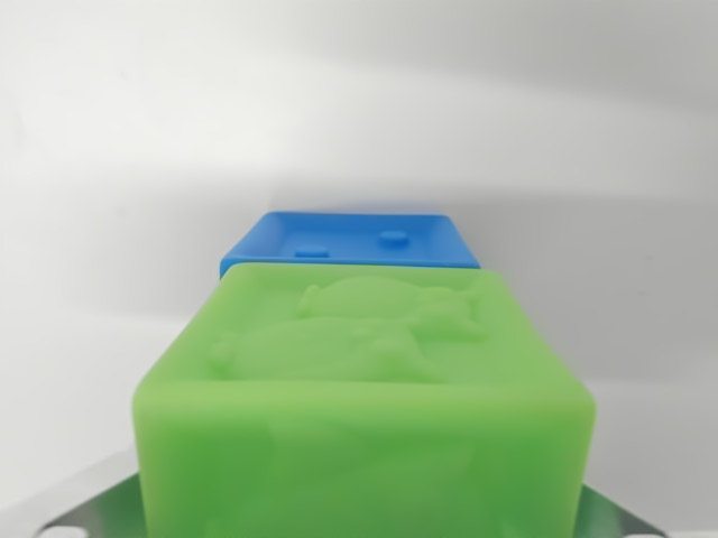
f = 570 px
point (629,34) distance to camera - 15.1 cm.
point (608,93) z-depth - 15.5 cm.
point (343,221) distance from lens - 15.6 cm.
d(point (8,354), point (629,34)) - 20.4 cm.
